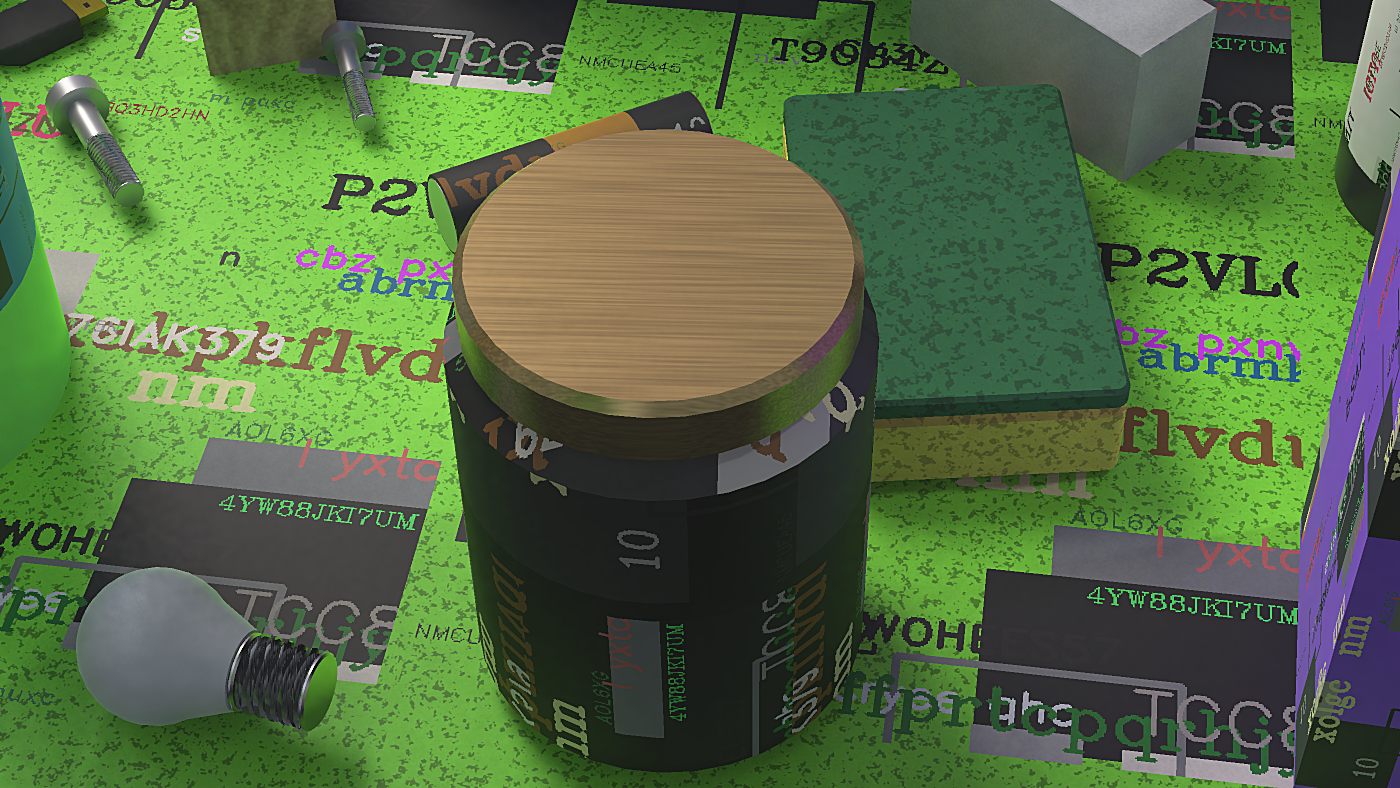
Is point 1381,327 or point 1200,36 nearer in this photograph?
point 1381,327

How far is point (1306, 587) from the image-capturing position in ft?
1.67

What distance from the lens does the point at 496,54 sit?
2.133ft

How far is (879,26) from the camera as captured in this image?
0.66 metres

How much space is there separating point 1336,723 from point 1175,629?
0.05 m

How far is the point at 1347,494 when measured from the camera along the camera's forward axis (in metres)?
0.46

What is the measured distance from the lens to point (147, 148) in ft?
2.05

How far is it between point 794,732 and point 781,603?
0.148ft

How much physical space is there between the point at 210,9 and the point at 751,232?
9.62 inches

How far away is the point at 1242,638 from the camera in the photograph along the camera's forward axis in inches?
20.20

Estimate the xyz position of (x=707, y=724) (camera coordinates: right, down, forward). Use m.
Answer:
(0.001, 0.065, 0.474)

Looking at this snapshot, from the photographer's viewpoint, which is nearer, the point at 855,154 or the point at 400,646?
the point at 400,646

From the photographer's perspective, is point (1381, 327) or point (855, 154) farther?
point (855, 154)

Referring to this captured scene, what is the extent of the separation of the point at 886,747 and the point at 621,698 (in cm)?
6.2

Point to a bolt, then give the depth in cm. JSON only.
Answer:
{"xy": [86, 121], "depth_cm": 61.6}

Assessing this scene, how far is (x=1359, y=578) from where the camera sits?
437 millimetres

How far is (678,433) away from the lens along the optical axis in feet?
1.36

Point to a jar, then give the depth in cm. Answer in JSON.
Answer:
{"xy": [664, 445], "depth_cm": 41.8}

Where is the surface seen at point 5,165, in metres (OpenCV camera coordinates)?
(-0.150, -0.049, 0.521)
